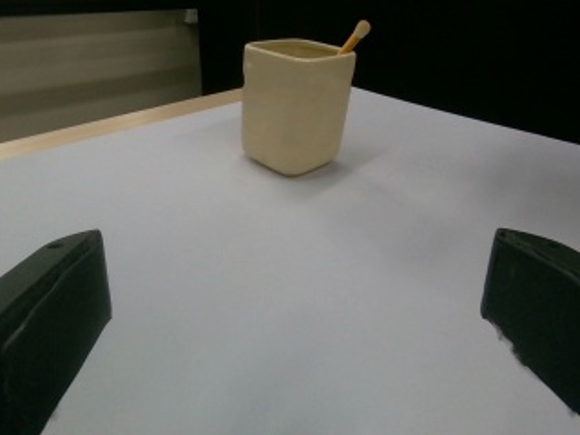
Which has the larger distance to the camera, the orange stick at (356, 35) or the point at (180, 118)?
The point at (180, 118).
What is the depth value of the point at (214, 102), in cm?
62.3 centimeters.
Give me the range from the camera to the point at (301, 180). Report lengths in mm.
381 millimeters.
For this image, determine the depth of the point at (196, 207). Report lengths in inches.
12.7 inches.
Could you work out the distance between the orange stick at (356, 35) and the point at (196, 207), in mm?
209 millimeters.
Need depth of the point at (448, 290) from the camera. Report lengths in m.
0.270 meters.
